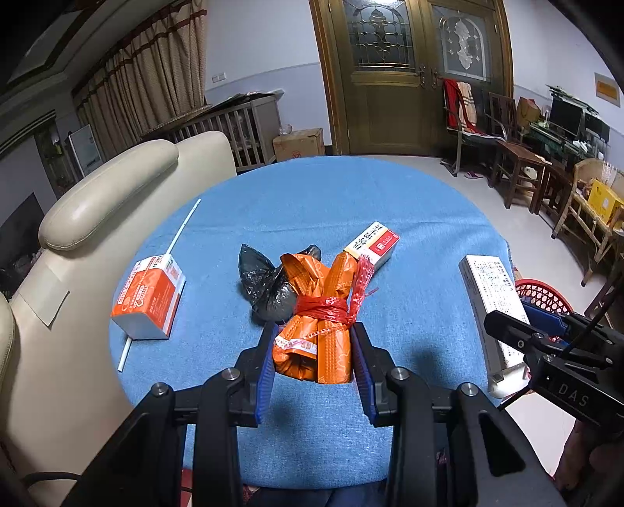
Q1. How much depth separates the knotted black bag seen at (269, 291) from the white straw seen at (183, 226)? Roughly is fine. Tell me briefly.
A1. Close to 27 centimeters.

Q2. Is the spot at pixel (442, 216) nearer than 100 centimeters to the camera or not? (Y/N)
A2. Y.

Q3. How far is the orange-white carton seen at (150, 298) from me, looking through this camera? Roughly is fine. Tell me briefly.
A3. Maybe 29 centimeters.

Q4. Depth of the small red-yellow box seen at (374, 244) from the viewer? Roughly is fine. Tell me briefly.
A4. I'd say 33 centimeters.

Q5. Which lies at the greater depth: the spot at pixel (440, 212) or the spot at pixel (349, 444)? Tell me briefly.
A5. The spot at pixel (440, 212) is deeper.

Q6. depth from camera for the spot at pixel (318, 137)
Roughly is fine. Tell me briefly.
A6. Around 217 centimeters.

